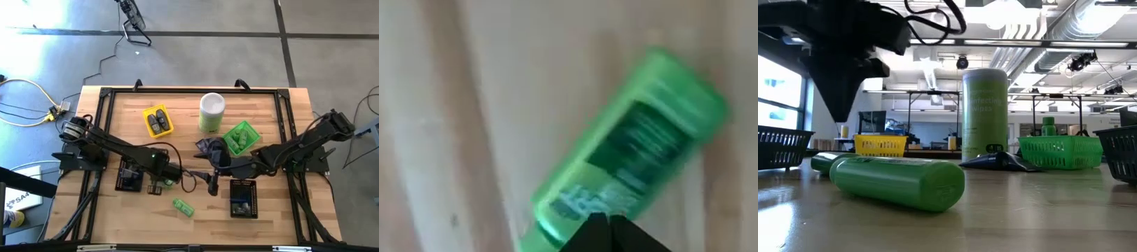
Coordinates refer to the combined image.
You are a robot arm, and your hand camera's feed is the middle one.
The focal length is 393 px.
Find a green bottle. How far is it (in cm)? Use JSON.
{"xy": [619, 166], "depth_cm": 14.1}
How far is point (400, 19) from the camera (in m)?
0.154
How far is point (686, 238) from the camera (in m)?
0.176
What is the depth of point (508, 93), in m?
0.160
